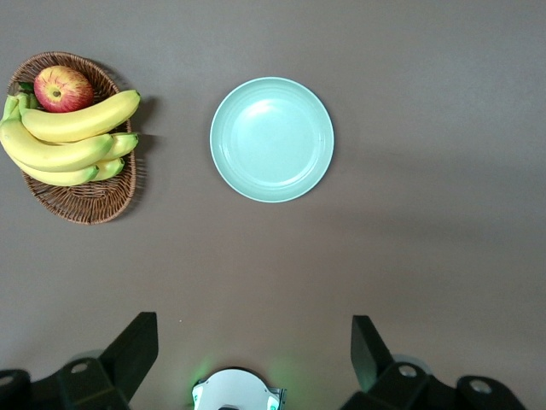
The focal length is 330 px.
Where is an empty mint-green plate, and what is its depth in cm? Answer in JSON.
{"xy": [271, 139], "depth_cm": 54.7}
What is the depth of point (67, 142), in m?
0.489
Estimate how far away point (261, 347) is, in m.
0.679
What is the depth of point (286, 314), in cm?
65.0
